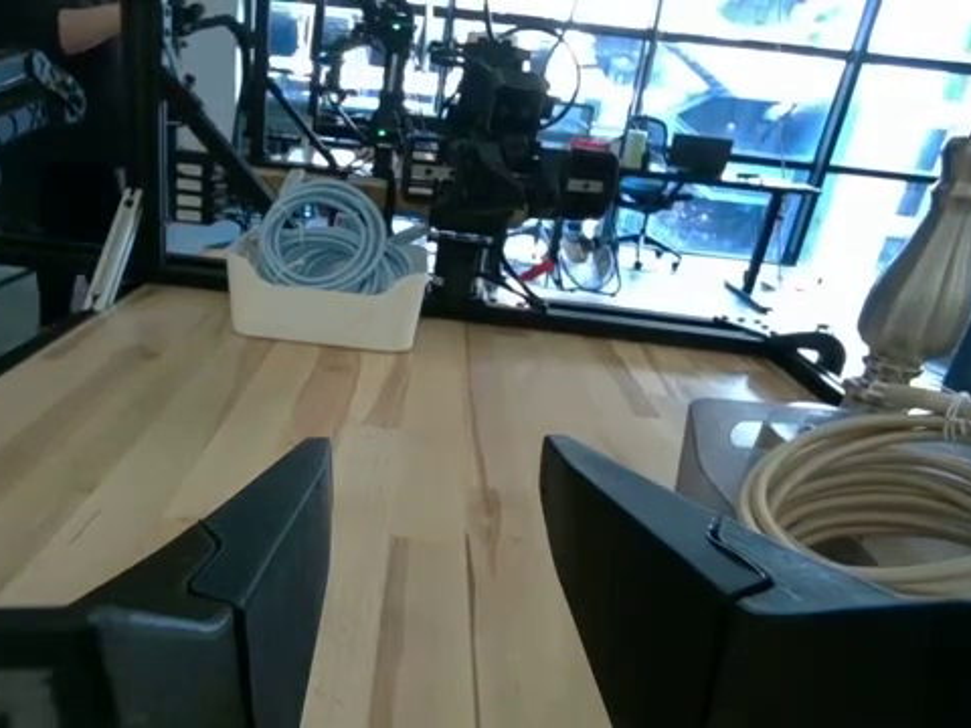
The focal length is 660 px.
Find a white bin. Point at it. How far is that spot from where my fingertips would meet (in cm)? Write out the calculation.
Where the fingertips would meet: pixel (452, 476), depth ≈ 10.9 cm
White bin: pixel (332, 314), depth ≈ 62.7 cm
Ahead = object depth − fingertip depth = 62.7 − 10.9 = 51.8 cm
Right of the fingertips ≈ -6.4 cm
Down from the fingertips ≈ -6.6 cm
Total distance = √(ahead² + right² + down²) = √(51.8² + (-6.4)² + (-6.6)²) = 52.6 cm
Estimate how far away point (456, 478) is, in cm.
45.0
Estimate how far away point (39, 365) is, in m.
0.53
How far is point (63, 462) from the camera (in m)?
0.41
